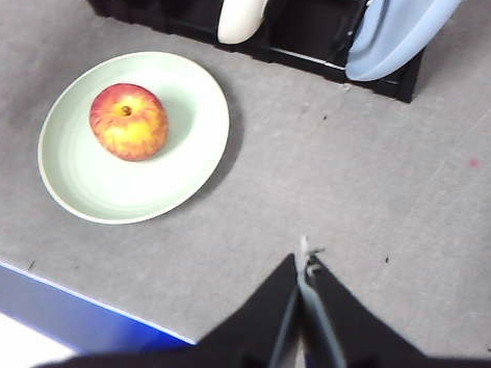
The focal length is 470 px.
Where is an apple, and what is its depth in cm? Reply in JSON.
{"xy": [126, 116], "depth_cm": 44.4}
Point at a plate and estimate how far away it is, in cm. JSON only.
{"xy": [101, 187], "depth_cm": 48.1}
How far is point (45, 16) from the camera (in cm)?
58.6
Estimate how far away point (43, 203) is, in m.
0.488
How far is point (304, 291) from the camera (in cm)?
11.0
